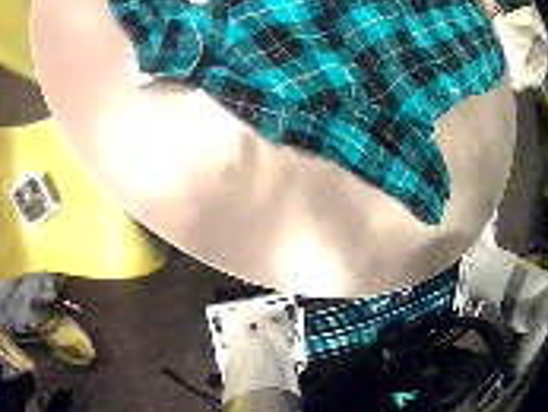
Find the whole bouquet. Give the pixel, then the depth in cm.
I don't see the whole bouquet anywhere in the frame.
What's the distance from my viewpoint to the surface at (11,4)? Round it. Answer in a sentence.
The depth is 16 cm.
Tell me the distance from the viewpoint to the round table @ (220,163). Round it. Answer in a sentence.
It's about 25 cm away.
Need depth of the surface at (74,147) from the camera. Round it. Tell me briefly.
21 cm from the camera.
